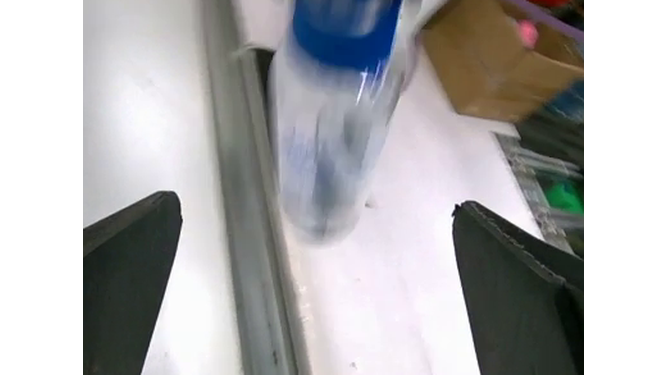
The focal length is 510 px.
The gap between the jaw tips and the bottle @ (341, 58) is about 0.055 m.
